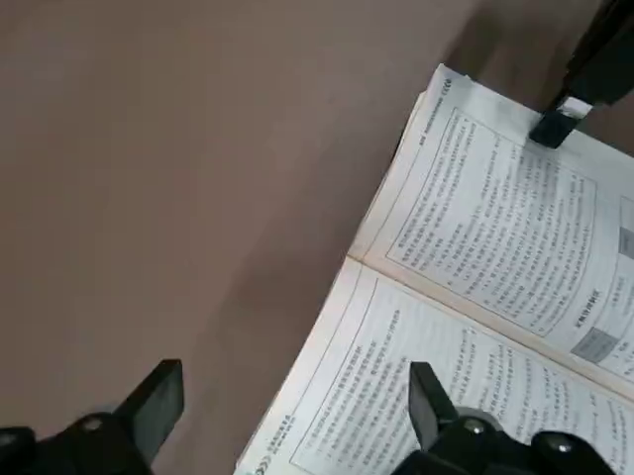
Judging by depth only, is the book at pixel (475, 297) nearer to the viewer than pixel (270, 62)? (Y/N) Y
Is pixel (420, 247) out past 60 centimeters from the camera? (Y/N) N
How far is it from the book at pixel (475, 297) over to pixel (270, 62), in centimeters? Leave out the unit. 22.6
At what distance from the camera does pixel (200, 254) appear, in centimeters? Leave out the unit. 26.4
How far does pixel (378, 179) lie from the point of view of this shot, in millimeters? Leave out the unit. 282
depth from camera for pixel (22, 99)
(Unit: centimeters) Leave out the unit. 27.3
